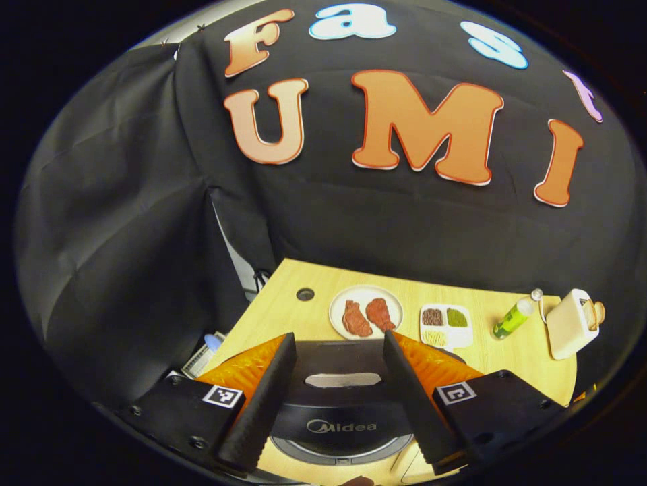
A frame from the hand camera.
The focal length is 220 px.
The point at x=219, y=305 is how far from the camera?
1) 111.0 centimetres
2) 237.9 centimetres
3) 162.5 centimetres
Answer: 1) 111.0 centimetres
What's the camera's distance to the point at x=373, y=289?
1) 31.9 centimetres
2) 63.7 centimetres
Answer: 2) 63.7 centimetres
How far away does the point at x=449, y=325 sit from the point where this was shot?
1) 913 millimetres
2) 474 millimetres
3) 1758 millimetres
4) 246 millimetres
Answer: 2) 474 millimetres
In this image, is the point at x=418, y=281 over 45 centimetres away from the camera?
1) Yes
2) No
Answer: 1) Yes
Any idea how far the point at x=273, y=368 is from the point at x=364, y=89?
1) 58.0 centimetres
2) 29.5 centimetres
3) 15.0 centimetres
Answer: 1) 58.0 centimetres
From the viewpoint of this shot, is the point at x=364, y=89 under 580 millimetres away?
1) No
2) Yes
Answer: 2) Yes
